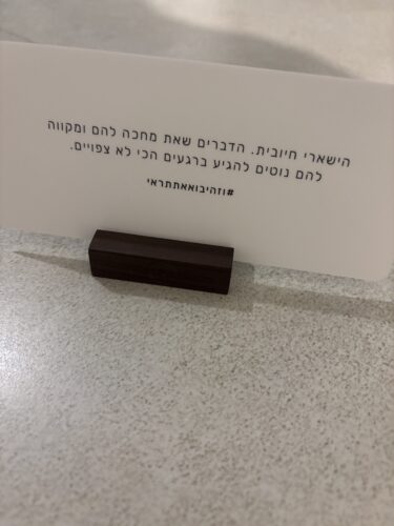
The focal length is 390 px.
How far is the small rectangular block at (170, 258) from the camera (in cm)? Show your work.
Opposite edges: (88, 251), (231, 272)
True size ≈ 5.9 cm
Size in pixels = √((231 − 88)² + (272 − 251)²) = 145 px
Distance = focal length × true size ÷ size in pixels = 390 × 5.9 ÷ 145 = 15.9 cm
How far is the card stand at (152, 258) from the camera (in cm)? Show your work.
Opposite edges: (88, 251), (231, 271)
True size ≈ 5.9 cm
Size in pixels = √((231 − 88)² + (271 − 251)²) = 144 px
Distance = focal length × true size ÷ size in pixels = 390 × 5.9 ÷ 144 = 16.0 cm
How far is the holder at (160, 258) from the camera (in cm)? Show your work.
Opposite edges: (88, 252), (231, 271)
True size ≈ 5.9 cm
Size in pixels = √((231 − 88)² + (271 − 252)²) = 144 px
Distance = focal length × true size ÷ size in pixels = 390 × 5.9 ÷ 144 = 16.0 cm
